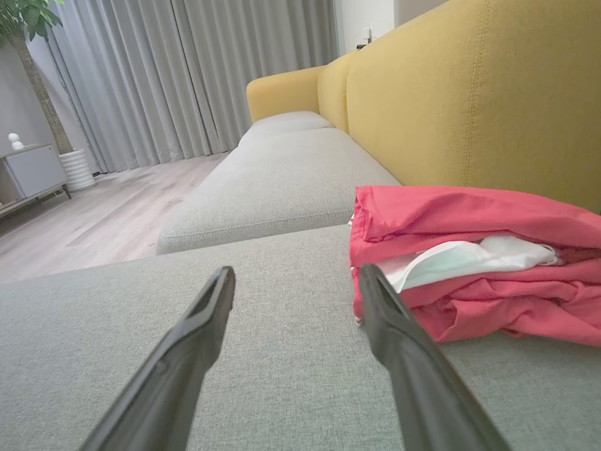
[request] Is the point at (404, 115) more than 200 centimetres from where the picture was taken?
[reply] no
[request] i need the depth for the point at (493, 311)
Give it in cm.
[reply] around 19.4 centimetres
[request] distance from camera to the point at (207, 49)? Give it in cm.
[reply] around 327.9 centimetres
